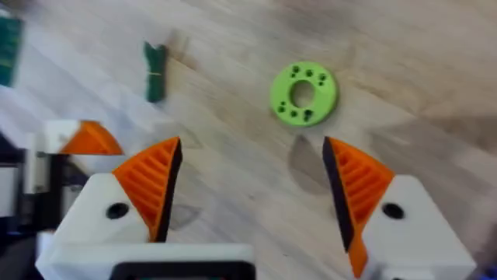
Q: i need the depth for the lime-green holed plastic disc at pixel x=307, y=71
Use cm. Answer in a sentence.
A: The camera sees the lime-green holed plastic disc at pixel x=307, y=71 at a depth of 38.4 cm.
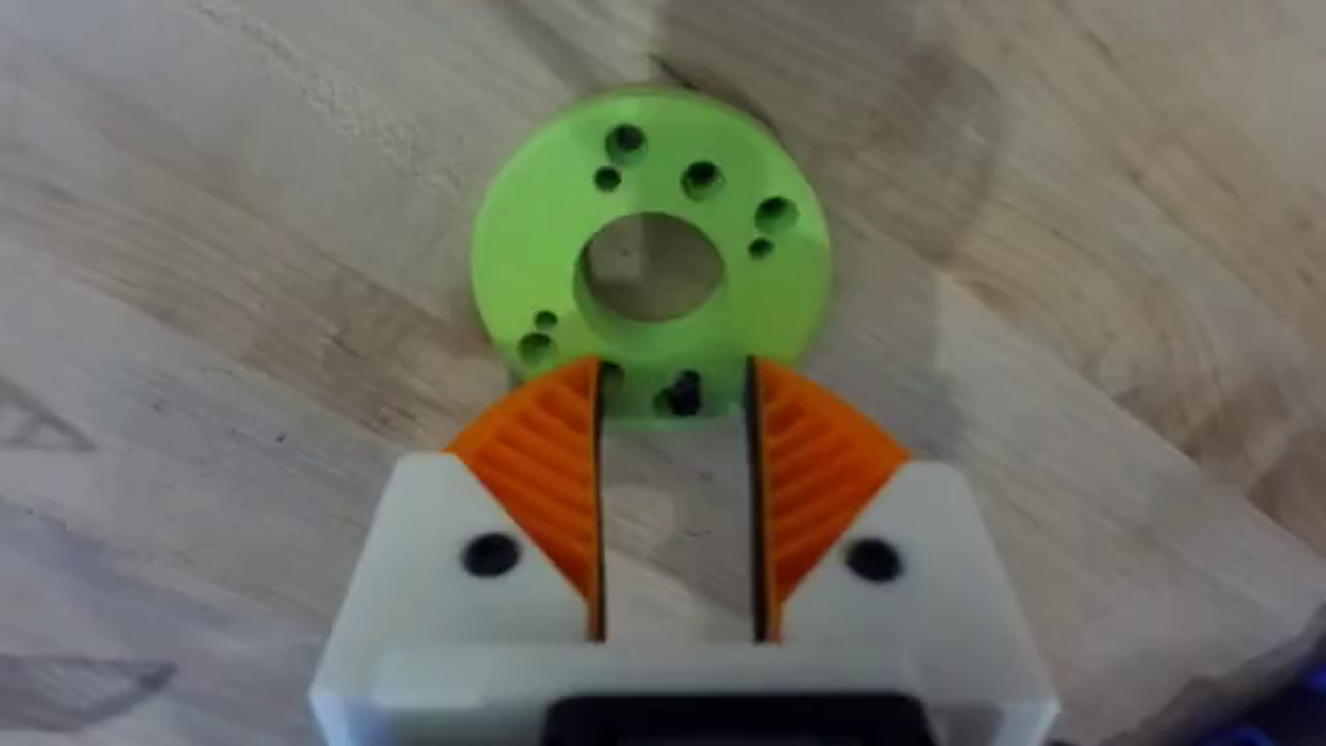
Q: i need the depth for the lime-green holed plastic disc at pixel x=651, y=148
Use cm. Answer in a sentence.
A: The camera sees the lime-green holed plastic disc at pixel x=651, y=148 at a depth of 17.1 cm.
